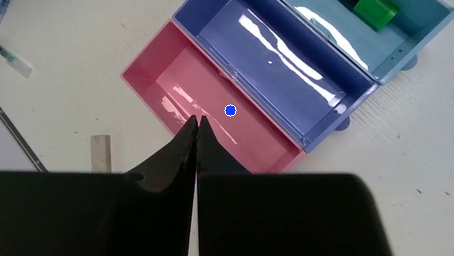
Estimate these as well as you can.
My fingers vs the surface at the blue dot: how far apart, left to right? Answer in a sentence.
It comes to 3 cm right.

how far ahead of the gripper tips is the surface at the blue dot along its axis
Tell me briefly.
The surface at the blue dot: 10 cm.

